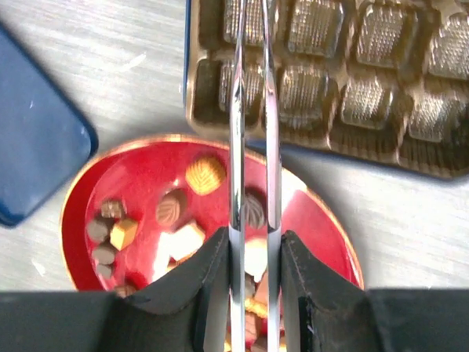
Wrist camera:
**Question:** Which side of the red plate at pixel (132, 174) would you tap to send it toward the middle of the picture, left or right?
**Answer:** left

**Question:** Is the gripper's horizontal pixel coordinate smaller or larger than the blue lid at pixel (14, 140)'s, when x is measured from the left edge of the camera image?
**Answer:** larger

